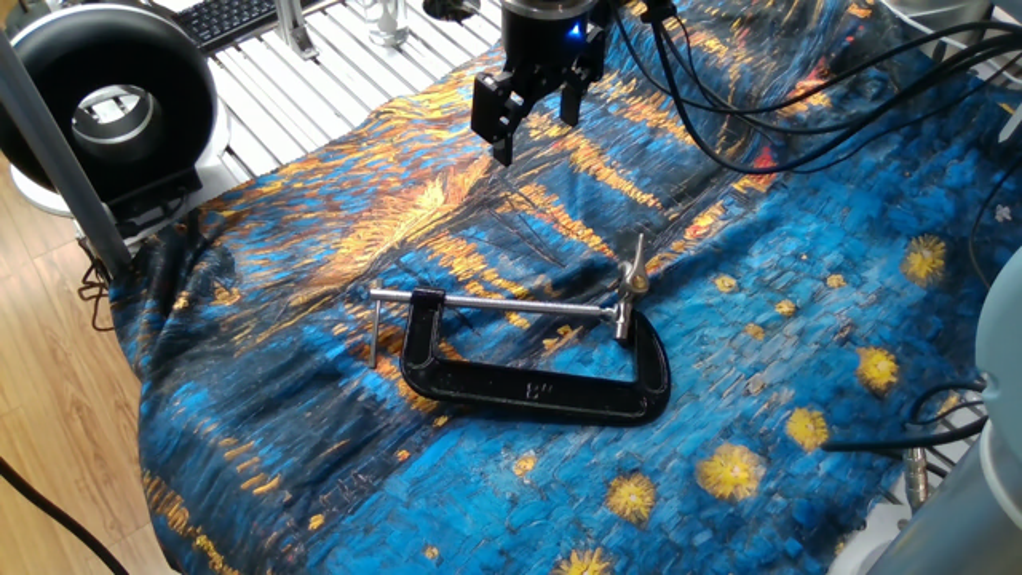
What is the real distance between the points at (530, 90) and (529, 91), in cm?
0.2
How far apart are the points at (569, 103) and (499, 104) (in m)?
0.12
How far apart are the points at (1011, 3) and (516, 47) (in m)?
0.37
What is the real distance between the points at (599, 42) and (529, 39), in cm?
10.4
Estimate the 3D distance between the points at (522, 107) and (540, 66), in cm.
3.9
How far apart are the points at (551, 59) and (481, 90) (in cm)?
6.7
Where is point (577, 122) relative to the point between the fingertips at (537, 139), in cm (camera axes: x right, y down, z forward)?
4.1, -2.0, 0.9
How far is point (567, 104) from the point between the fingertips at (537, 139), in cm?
4.8
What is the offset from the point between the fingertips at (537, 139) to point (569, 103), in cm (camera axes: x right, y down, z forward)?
3.2, -3.7, -0.1
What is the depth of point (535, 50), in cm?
62.8
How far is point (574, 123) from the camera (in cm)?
75.9
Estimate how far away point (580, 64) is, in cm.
73.3
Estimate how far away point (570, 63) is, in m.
0.69
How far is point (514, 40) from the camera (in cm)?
63.2
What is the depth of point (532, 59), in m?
0.64
